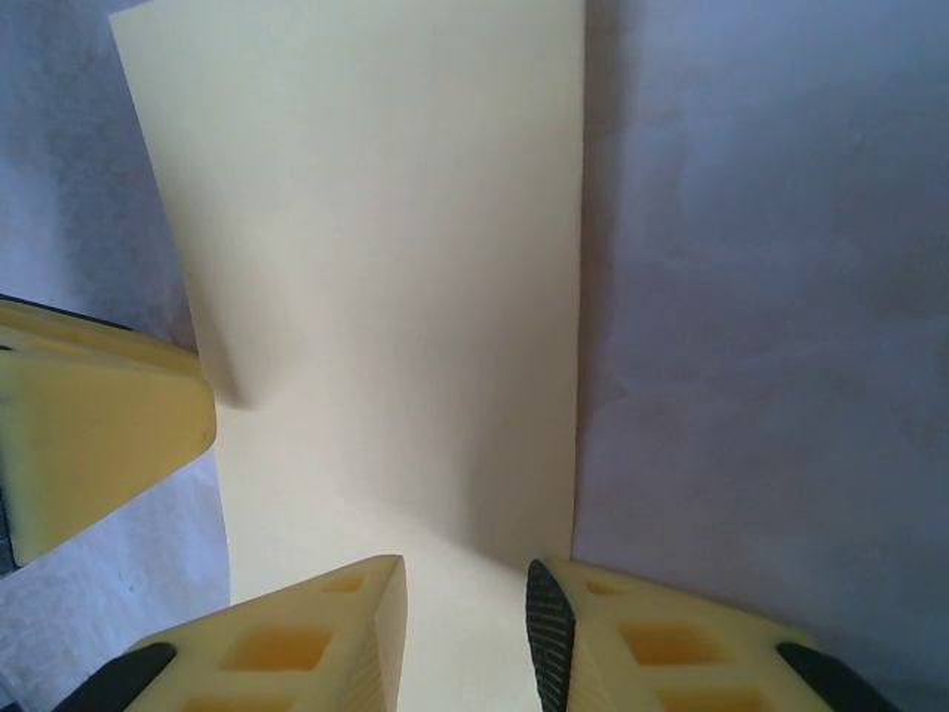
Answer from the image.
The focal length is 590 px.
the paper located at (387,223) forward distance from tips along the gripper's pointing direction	2.8 cm
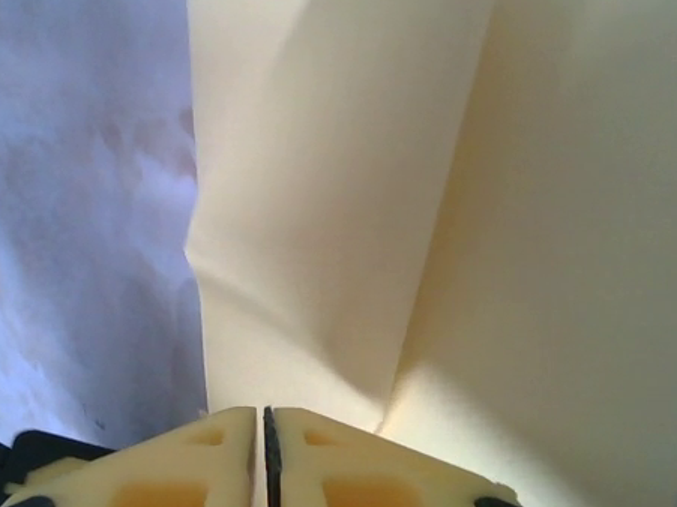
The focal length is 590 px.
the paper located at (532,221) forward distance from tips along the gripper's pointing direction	0.6 cm
